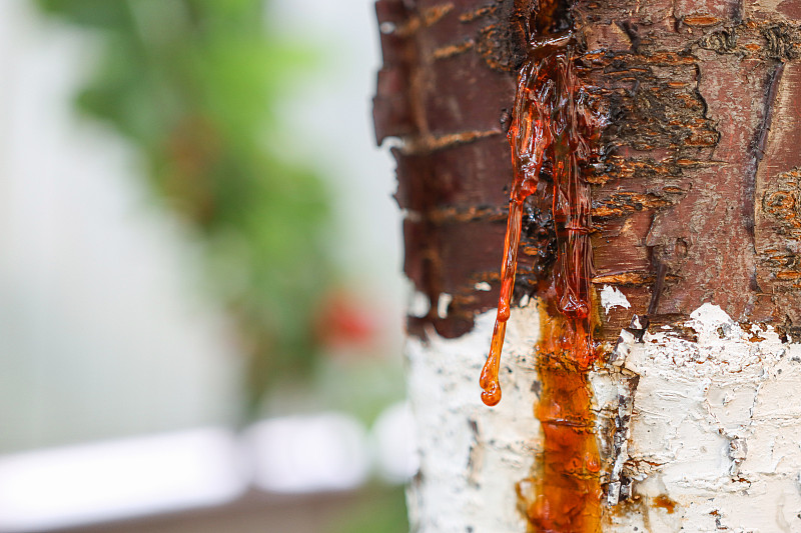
Measured from the camera, the resin drip seen at (565,321) is 22 cm away.
